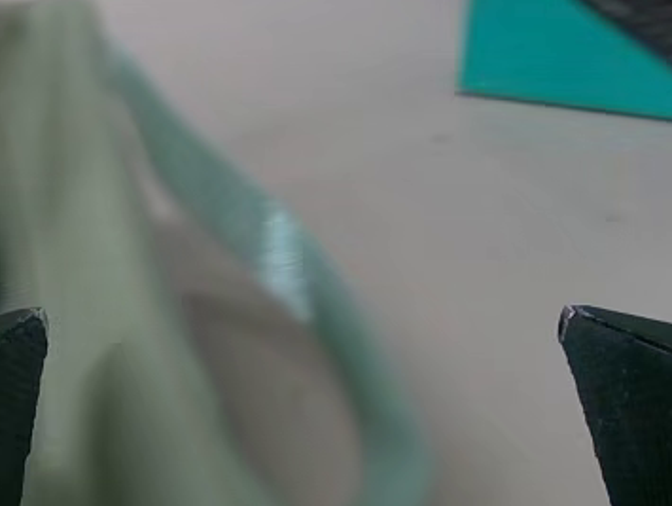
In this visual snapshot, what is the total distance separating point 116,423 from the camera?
10.8 centimetres

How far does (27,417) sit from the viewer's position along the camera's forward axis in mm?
90

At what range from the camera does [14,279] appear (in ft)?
0.431

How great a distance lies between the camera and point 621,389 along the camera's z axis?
0.093m

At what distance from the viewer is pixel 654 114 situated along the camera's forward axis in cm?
42.5

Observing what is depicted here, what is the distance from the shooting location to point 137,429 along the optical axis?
0.352 ft

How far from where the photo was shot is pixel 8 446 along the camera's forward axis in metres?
0.082
